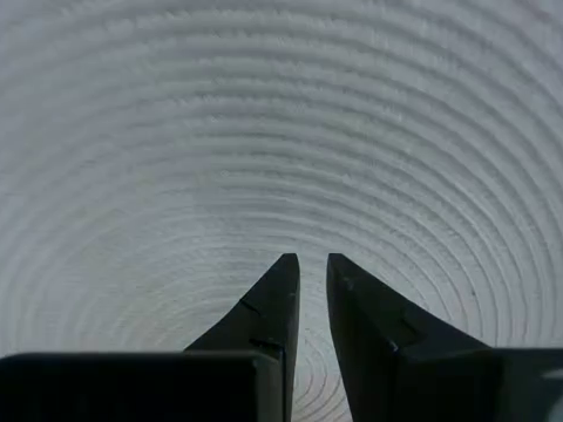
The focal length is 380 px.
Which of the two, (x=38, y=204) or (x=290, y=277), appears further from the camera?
(x=38, y=204)

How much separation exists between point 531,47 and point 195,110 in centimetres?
8.7

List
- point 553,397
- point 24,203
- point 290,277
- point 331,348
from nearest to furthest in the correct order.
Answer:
point 553,397, point 290,277, point 24,203, point 331,348

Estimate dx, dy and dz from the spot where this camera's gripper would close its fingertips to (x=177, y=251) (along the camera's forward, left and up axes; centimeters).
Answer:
(1.5, 4.6, 0.6)

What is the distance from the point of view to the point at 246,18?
0.091 meters

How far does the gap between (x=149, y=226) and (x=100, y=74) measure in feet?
0.150

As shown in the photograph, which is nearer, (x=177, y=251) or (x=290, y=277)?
(x=290, y=277)

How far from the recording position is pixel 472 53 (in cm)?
9.4

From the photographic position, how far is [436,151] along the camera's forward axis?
10.7 cm

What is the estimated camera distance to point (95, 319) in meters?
0.138

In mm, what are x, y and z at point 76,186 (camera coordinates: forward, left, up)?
(112, 60, 7)

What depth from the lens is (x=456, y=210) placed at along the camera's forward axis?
116 millimetres

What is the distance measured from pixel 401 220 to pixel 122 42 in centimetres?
9.2

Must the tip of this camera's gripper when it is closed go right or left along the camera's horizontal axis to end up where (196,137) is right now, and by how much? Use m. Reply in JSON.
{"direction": "left", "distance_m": 0.035}

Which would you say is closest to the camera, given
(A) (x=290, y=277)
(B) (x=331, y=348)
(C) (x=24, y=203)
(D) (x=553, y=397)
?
(D) (x=553, y=397)

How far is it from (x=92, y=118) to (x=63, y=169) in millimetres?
19

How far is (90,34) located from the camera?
93 mm

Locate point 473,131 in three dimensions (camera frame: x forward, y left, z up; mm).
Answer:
(104, -53, 22)

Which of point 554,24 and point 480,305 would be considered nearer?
point 554,24

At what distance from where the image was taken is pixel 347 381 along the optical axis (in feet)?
0.280

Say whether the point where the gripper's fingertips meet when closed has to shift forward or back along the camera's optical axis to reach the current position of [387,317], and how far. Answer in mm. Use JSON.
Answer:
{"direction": "back", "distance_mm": 41}

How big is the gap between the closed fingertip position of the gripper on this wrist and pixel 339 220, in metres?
0.019

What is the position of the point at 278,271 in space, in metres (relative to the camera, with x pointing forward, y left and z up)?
(0.091, 0.001, -0.014)

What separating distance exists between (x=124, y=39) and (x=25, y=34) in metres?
0.024

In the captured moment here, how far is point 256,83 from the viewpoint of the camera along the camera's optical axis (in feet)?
0.322

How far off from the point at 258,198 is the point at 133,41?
0.172ft

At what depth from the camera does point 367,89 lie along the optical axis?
99 millimetres
